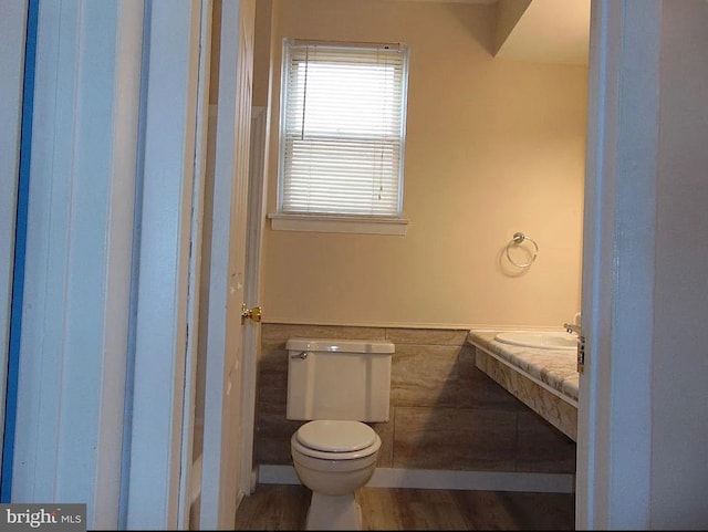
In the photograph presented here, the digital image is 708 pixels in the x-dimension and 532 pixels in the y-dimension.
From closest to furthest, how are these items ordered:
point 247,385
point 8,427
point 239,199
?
point 8,427, point 239,199, point 247,385

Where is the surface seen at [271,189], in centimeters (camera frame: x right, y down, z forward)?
(-41, -38, 258)

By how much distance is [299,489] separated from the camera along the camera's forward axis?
214 centimetres

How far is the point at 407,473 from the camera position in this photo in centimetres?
252

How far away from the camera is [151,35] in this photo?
813 mm

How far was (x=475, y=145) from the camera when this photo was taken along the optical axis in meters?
2.63

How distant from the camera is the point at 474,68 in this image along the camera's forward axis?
263 cm

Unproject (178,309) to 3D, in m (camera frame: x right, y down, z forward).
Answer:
(-0.27, 0.07, 0.81)

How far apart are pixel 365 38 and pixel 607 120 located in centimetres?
203

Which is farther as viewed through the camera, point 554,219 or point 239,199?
point 554,219

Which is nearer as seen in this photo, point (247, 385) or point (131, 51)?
point (131, 51)

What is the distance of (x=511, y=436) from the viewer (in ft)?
8.40

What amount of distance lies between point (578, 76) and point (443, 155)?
0.80 meters

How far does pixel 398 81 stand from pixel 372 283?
40.8 inches

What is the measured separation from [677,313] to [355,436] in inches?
54.9

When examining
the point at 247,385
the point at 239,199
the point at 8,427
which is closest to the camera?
the point at 8,427

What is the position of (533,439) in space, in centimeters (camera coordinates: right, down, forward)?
(88, 85, 256)

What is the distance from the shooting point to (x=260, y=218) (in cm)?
231

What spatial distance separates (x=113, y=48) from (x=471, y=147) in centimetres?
211

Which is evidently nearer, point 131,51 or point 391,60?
point 131,51

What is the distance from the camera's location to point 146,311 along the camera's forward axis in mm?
802

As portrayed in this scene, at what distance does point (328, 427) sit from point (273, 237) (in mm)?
976

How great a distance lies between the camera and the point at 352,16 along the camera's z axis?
2613mm
